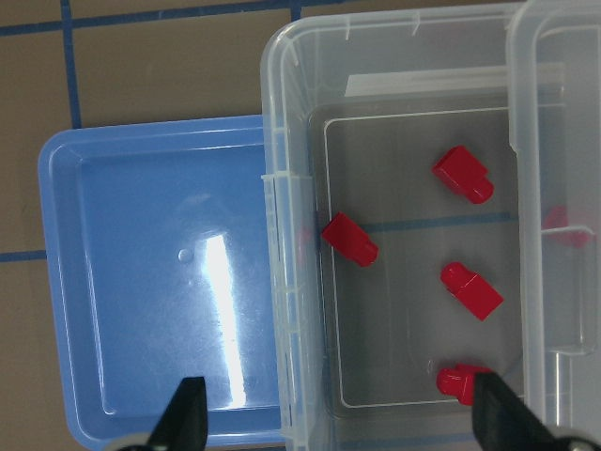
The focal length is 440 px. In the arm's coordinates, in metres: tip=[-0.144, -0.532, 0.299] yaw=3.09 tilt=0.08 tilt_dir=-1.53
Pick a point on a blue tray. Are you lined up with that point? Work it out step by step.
Blue tray: at (153, 207)
Going straight down, the gripper lands at: (319, 273)
Error right in the picture ≈ -0.175 m
Error up in the picture ≈ 0.073 m
Picture right, in the arm's axes = (cos(yaw), sin(yaw)) = (cos(3.09), sin(3.09)) = (-0.999, 0.052)
Picture up, in the arm's axes = (-sin(yaw), cos(yaw)) = (-0.052, -0.999)
Move = error right · picture right + error up · picture up = -0.175 · (-0.999, 0.052) + 0.073 · (-0.052, -0.999) = (0.171, -0.082) m
New position = tip + move = (-0.144, -0.532) + (0.171, -0.082) = (0.027, -0.614) m
Length of the move = √(0.171² + (-0.082)²) = 0.190 m
Lined up (within 0.02 m)? 0.190 ≥ 0.02, so no
